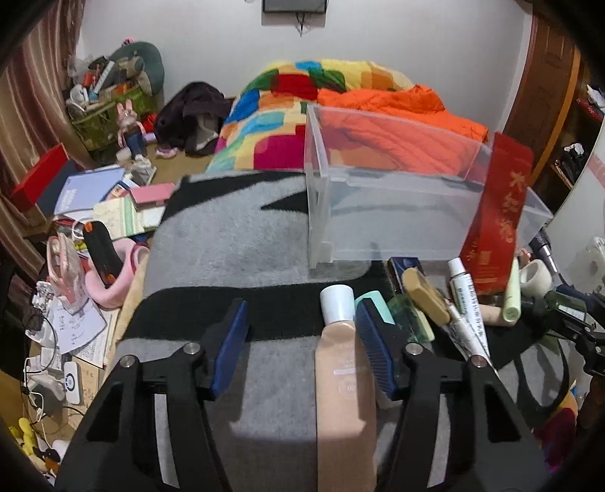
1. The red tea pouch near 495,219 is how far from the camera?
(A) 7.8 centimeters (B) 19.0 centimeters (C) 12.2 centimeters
C
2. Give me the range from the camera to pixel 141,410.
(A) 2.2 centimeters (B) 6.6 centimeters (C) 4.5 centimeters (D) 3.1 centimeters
C
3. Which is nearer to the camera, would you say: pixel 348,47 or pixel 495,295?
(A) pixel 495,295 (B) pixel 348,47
A
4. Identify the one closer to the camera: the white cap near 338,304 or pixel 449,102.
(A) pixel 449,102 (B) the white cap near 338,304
B
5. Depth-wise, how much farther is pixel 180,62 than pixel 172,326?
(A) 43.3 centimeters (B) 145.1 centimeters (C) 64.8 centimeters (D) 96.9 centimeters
D
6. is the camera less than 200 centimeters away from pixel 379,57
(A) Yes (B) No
A
